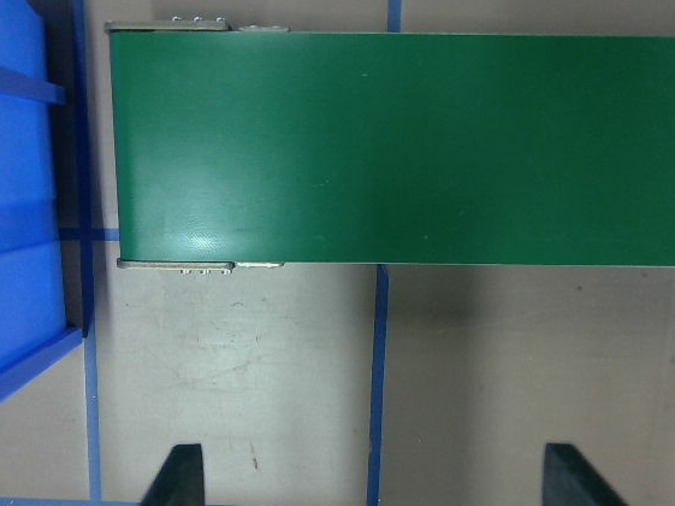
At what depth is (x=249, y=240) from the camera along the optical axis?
37.9cm

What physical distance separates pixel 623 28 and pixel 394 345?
30.3cm

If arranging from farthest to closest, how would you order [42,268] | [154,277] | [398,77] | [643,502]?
[643,502], [154,277], [42,268], [398,77]

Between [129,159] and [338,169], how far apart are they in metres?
0.14

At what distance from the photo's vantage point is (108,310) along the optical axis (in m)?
0.46

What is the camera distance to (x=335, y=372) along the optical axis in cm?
46.7

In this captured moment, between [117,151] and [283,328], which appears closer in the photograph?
[117,151]

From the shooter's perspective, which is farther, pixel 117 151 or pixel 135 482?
pixel 135 482

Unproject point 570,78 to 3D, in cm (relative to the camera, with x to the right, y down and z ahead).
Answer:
(15.2, -11.3, 36.4)

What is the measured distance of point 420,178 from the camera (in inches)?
14.72

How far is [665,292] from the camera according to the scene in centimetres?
45.7

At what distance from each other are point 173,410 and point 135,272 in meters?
0.12

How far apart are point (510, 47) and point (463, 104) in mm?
46

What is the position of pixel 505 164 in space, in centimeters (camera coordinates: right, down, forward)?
(11.2, -5.9, 37.3)

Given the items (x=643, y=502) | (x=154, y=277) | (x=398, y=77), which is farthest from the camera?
(x=643, y=502)

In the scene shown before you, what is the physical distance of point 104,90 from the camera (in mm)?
431

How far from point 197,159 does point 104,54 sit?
5.35 inches

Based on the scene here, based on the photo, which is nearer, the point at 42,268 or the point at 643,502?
the point at 42,268

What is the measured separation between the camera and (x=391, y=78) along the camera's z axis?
0.36 meters

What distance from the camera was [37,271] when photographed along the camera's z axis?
41.1cm

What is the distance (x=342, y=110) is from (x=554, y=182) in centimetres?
15.0

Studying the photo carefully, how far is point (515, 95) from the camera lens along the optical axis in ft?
1.20

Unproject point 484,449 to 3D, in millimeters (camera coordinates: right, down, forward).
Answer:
(125, 168, 477)
